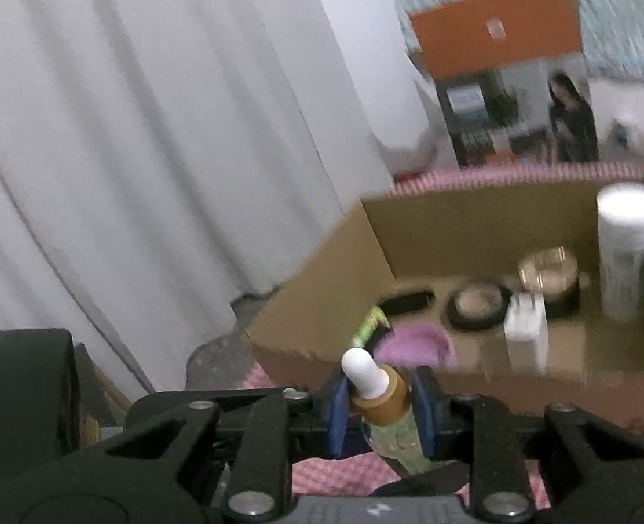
The tape roll at (x=479, y=301) appears at a camera distance of 421 mm.
The distance from the white plug at (x=527, y=323) to the gold-lidded jar at (x=549, y=275) is 69 mm.
Of the two, the white plug at (x=527, y=323) and the white curtain at (x=111, y=124), the farther is the white curtain.
